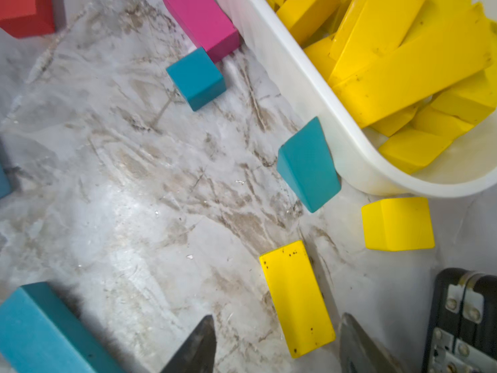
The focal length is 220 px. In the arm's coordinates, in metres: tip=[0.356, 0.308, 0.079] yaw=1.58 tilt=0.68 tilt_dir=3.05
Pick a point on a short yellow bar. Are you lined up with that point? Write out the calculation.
Short yellow bar: pixel (296, 298)
Where the gripper would land if lowered straight down: (273, 303)
Gap right in the image ≈ 0.014 m
Gap up in the image ≈ 0.003 m
Image right, in the arm's axes = (cos(yaw), sin(yaw)) = (cos(1.58), sin(1.58)) = (-0.009, 1.000)
Image up, in the arm's axes = (-sin(yaw), cos(yaw)) = (-1.000, -0.009)
Move = gap right × image right + gap up × image up = 0.014 × (-0.009, 1.000) + 0.003 × (-1.000, -0.009) = (-0.003, 0.014) m
New position = tip + move = (0.356, 0.308) + (-0.003, 0.014) = (0.353, 0.322) m
Length of the move = √((-0.003)² + 0.014²) = 0.014 m
Lined up (within 0.02 m)? 0.014 < 0.02, so yes
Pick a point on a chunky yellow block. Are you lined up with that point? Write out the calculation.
Chunky yellow block: pixel (397, 223)
Where the gripper would land if lowered straight down: (273, 303)
Gap right in the image ≈ 0.073 m
Gap up in the image ≈ 0.045 m
Image right, in the arm's axes = (cos(yaw), sin(yaw)) = (cos(1.58), sin(1.58)) = (-0.009, 1.000)
Image up, in the arm's axes = (-sin(yaw), cos(yaw)) = (-1.000, -0.009)
Move = gap right × image right + gap up × image up = 0.073 × (-0.009, 1.000) + 0.045 × (-1.000, -0.009) = (-0.046, 0.073) m
New position = tip + move = (0.356, 0.308) + (-0.046, 0.073) = (0.310, 0.381) m
Length of the move = √((-0.046)² + 0.073²) = 0.086 m
Lined up (within 0.02 m)? 0.086 ≥ 0.02, so no
